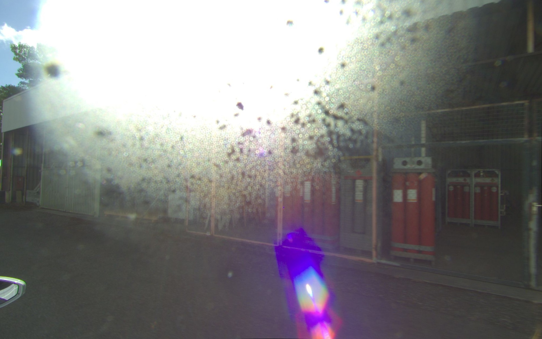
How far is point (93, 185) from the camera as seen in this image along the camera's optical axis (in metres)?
10.5

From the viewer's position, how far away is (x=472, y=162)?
15.6m

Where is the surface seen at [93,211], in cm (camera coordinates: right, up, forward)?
(-659, -132, 1028)

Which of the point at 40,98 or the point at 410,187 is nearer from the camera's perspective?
the point at 410,187

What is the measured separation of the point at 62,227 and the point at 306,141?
7666 millimetres

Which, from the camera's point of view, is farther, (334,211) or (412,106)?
(412,106)

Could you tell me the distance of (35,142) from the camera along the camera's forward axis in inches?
667

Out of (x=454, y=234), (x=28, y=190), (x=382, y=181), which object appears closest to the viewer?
(x=382, y=181)

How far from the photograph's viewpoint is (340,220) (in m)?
5.82

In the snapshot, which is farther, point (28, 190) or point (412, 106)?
point (28, 190)

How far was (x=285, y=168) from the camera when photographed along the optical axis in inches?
242

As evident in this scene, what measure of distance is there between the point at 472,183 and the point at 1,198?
2251 centimetres

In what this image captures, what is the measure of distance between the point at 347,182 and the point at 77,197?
10.9m

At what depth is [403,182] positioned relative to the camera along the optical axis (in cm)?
505

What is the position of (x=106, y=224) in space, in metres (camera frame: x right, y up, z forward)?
(-5.21, -1.50, 8.77)

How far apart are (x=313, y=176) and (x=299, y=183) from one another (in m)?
0.34

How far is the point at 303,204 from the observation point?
601cm

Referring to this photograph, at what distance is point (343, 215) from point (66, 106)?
11.9 meters

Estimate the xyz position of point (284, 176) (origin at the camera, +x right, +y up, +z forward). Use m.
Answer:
(0.28, -0.03, 6.03)

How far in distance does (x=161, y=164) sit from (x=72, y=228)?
16.6 m

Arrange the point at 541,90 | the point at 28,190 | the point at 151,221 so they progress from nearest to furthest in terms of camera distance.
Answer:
the point at 151,221, the point at 541,90, the point at 28,190

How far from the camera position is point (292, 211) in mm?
6028

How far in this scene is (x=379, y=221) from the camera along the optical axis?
5.34 meters
